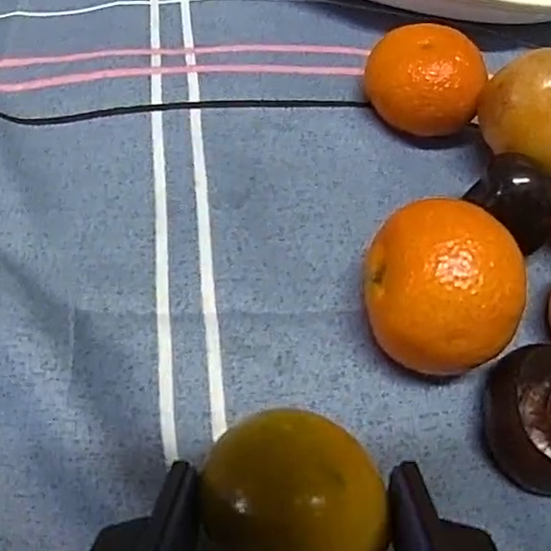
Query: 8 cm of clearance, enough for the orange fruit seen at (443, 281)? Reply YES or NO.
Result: YES.
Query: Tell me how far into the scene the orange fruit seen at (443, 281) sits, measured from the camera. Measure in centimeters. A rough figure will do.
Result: 14
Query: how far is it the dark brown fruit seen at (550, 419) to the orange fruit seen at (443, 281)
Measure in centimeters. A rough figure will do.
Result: 5
